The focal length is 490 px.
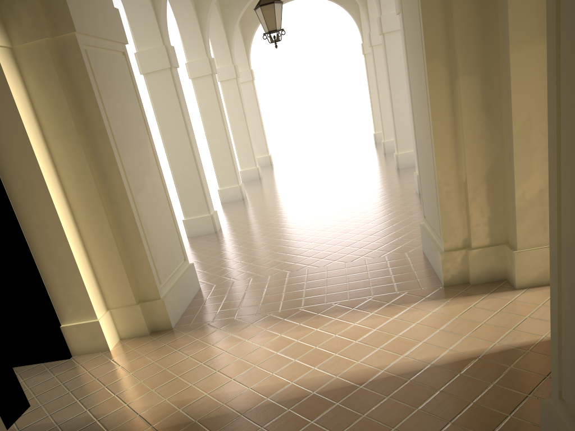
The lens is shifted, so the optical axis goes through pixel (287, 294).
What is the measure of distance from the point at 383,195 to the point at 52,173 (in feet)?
24.9

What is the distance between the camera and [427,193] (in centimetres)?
638

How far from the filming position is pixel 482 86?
5070 mm

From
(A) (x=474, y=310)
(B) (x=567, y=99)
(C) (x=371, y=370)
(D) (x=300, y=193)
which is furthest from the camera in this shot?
(D) (x=300, y=193)

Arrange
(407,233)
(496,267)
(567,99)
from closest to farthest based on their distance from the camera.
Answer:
(567,99) < (496,267) < (407,233)

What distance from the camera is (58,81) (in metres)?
5.39

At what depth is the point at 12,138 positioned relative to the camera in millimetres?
5370

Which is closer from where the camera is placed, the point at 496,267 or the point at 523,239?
the point at 523,239

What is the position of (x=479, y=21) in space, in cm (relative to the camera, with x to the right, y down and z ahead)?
(189, -269, 485)

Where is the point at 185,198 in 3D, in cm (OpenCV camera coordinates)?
(-232, -218, 1119)

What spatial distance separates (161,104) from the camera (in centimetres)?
1045

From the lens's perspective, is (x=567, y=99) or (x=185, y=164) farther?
(x=185, y=164)

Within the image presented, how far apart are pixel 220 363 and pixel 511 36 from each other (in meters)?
4.31

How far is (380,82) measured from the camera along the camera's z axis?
16.9 m

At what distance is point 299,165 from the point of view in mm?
19650

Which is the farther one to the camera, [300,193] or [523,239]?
[300,193]

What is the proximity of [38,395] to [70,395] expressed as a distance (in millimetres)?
458

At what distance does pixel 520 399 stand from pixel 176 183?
9.10 meters

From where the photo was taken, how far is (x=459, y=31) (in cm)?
490

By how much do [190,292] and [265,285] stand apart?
1140mm

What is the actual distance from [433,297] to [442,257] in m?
0.51

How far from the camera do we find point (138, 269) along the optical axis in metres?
6.27

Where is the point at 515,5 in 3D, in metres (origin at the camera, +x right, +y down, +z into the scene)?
(2.10, -2.65, 4.53)
